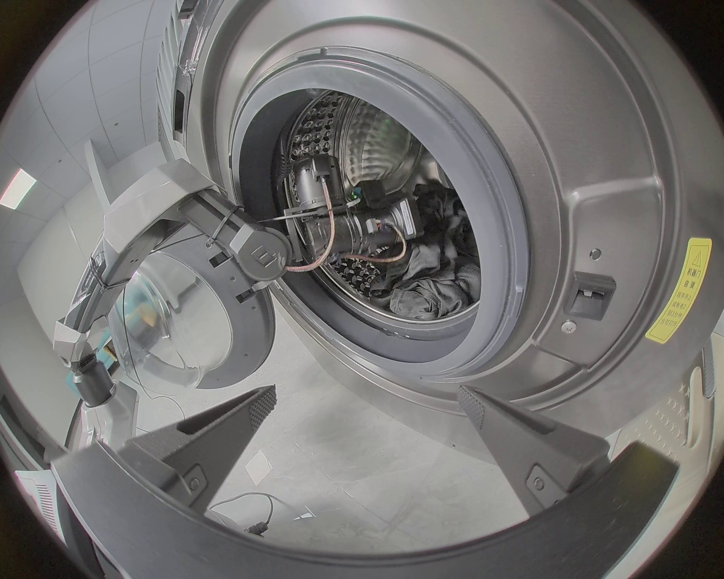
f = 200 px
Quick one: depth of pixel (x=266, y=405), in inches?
3.4 in
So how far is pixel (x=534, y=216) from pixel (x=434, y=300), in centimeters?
20.9 cm
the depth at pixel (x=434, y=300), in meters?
0.262 m
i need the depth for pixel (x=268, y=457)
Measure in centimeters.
45.0 cm
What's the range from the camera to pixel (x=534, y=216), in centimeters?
6.0 cm
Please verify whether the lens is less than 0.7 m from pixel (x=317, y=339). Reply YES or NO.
YES
